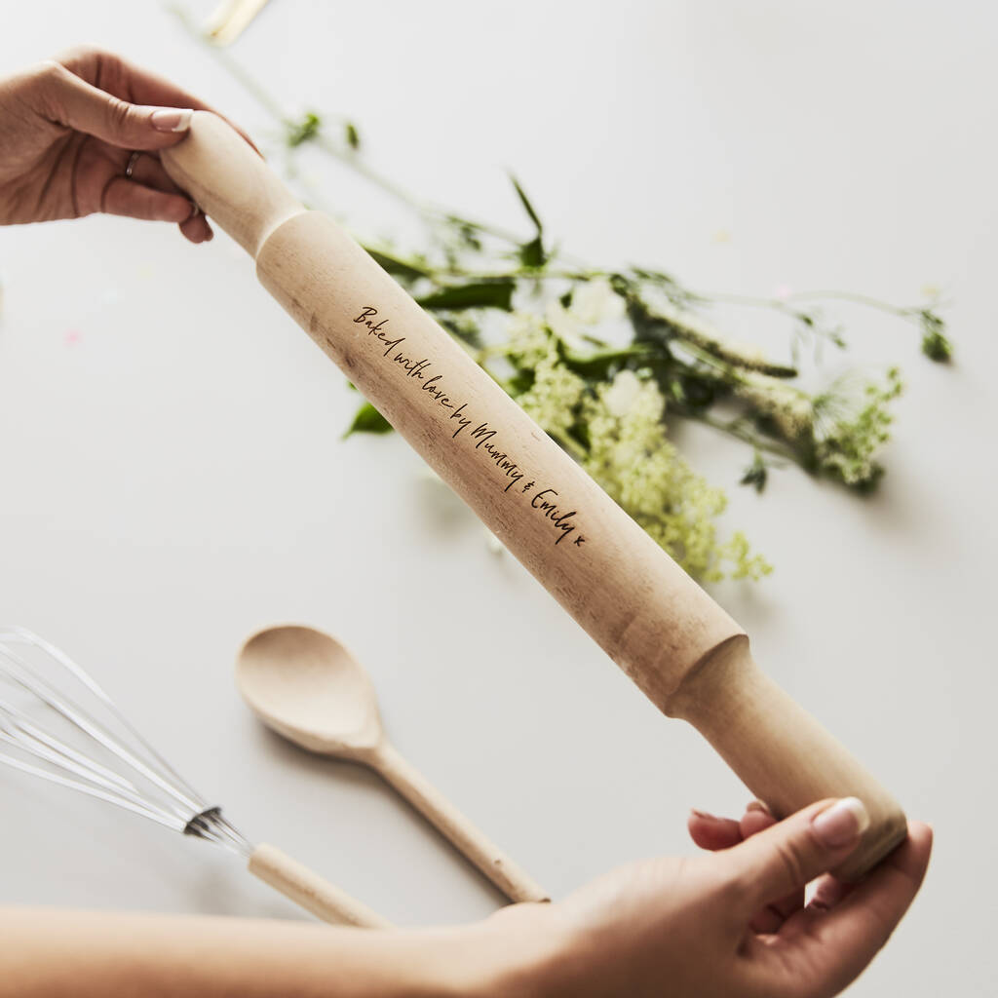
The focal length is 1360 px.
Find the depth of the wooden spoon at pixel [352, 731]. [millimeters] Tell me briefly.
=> Around 676 mm.
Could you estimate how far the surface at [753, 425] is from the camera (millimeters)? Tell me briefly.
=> 758 mm from the camera.
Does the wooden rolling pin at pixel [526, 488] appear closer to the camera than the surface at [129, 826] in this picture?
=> yes
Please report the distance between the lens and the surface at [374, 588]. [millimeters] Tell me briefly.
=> 728 mm from the camera.
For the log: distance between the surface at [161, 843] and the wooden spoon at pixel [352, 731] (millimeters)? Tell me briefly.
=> 109 mm or so.
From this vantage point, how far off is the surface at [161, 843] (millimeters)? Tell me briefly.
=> 674 mm, roughly.
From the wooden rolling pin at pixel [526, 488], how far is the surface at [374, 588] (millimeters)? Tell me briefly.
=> I'd say 228 mm.
